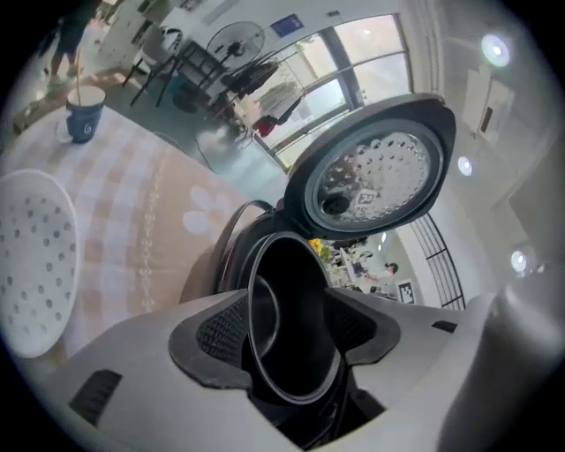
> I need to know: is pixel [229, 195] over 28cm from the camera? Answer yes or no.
Yes
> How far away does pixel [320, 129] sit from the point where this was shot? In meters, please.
2.842m
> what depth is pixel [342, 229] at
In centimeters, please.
26.4cm
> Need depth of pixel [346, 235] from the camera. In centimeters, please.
27.4cm
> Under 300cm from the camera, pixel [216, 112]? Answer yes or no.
Yes
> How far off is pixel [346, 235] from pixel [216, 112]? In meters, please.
2.820m
